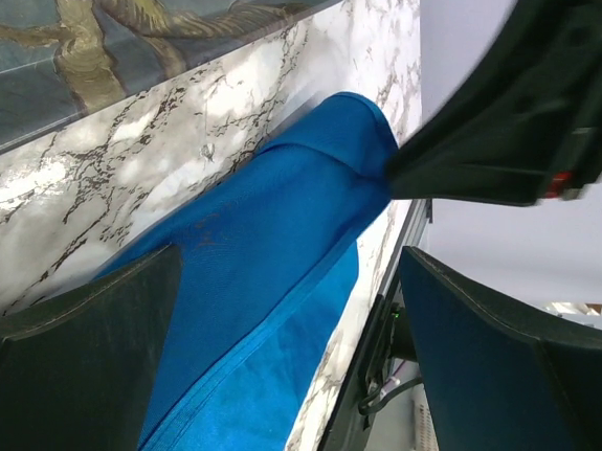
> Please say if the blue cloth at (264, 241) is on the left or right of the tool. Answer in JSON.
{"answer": "left"}
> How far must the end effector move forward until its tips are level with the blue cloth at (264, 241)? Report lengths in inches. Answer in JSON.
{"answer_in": 1.3}
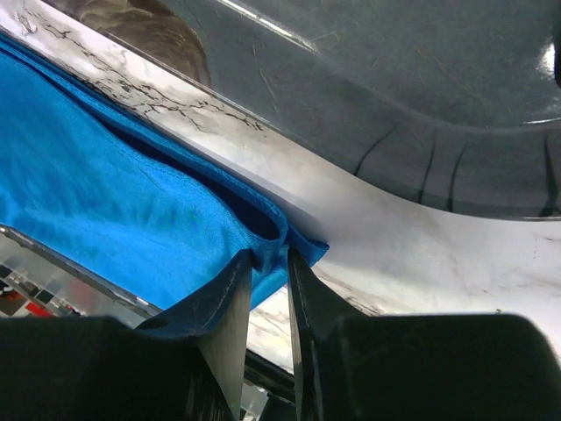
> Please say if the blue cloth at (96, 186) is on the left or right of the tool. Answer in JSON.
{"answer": "left"}
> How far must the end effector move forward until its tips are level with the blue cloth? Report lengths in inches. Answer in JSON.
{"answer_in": 2.2}
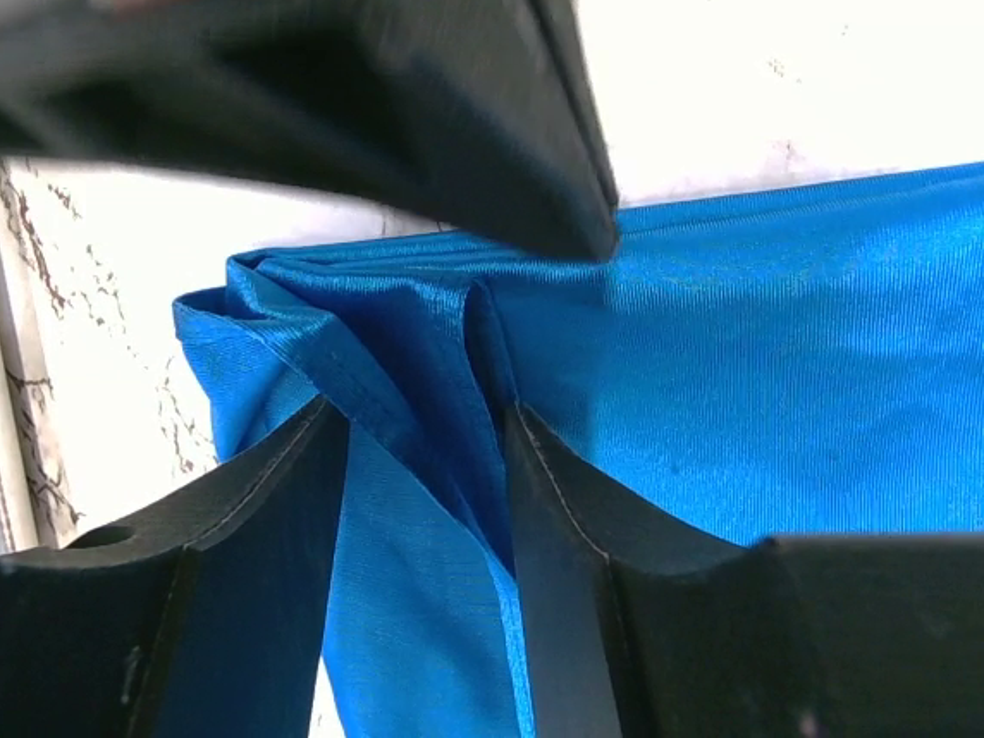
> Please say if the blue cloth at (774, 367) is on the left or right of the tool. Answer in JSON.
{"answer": "right"}
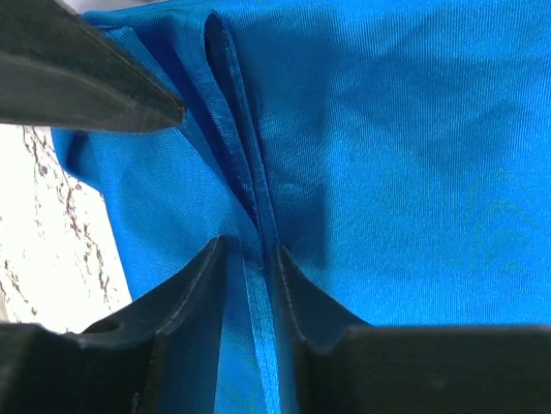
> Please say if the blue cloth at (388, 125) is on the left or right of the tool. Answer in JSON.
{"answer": "right"}
